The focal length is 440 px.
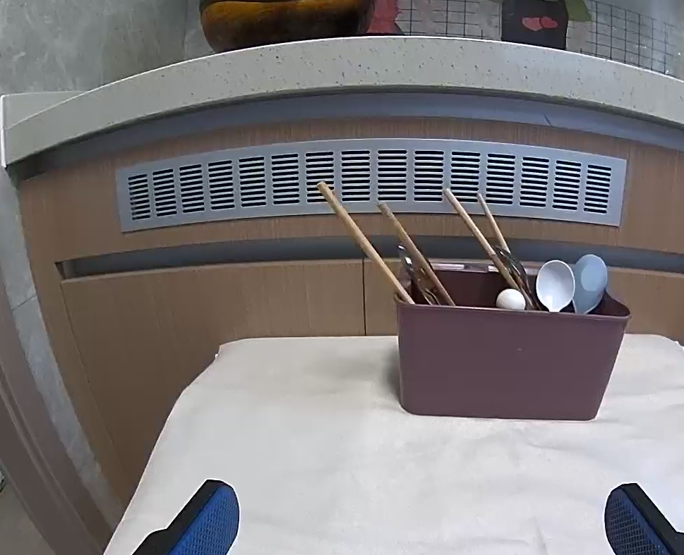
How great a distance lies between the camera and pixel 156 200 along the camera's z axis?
0.486m

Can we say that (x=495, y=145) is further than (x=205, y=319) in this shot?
No

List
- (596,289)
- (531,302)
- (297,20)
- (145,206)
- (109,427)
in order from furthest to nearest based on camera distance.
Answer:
(109,427), (297,20), (145,206), (531,302), (596,289)

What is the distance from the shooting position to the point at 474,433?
318 millimetres

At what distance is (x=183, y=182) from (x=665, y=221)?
22.19 inches

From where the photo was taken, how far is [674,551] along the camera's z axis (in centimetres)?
5.4

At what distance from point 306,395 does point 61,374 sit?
47.8 cm

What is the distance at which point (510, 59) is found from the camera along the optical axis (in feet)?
1.208

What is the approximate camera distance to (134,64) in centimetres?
76.4

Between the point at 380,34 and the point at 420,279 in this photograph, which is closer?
the point at 420,279

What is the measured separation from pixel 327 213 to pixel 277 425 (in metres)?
0.228

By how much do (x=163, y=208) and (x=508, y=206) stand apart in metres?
0.392

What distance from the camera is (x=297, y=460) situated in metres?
0.307

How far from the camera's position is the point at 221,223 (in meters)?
0.486

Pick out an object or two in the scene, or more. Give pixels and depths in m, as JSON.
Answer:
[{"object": "wood-panelled kitchen counter", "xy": [347, 68], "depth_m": 0.394}, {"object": "pale blue-grey spoon", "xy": [590, 281], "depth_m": 0.332}, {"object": "cream cloth", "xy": [418, 513], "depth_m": 0.249}, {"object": "white spoon", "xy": [554, 285], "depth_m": 0.349}]

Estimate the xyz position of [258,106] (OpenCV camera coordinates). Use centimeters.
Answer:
(-9.5, -18.7, 44.1)

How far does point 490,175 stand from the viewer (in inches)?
16.92

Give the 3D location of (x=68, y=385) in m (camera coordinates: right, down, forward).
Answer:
(-0.458, 0.149, 0.598)
